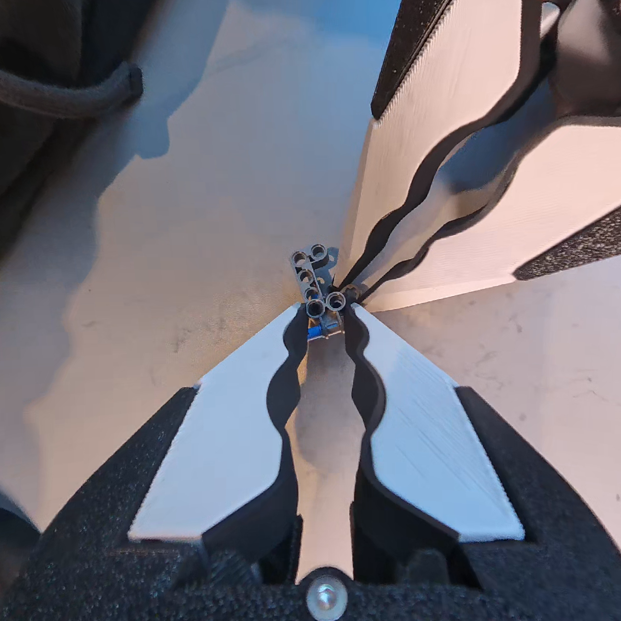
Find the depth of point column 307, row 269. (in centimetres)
15.8 cm.
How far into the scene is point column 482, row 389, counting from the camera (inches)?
6.4 in.
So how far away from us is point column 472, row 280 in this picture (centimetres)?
12.0 cm.
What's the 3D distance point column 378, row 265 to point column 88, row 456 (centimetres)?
16.3 cm.
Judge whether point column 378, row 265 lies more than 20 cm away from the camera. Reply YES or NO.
NO.
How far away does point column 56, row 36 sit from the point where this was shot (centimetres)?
14.1 cm.
